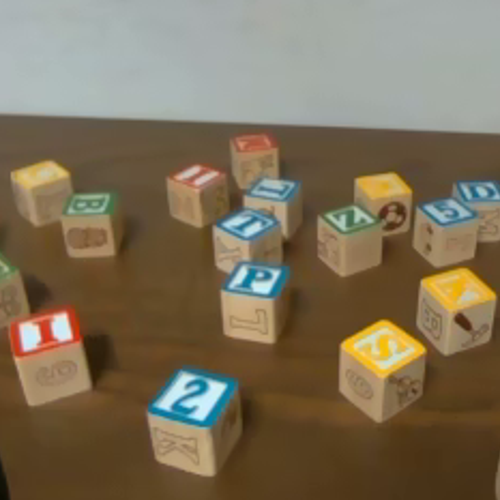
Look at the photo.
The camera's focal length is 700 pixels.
(1) Before the grasp: does the yellow-faced cube at [380, 355] fit within a 57 mm grip aperture?
Solution: Yes.
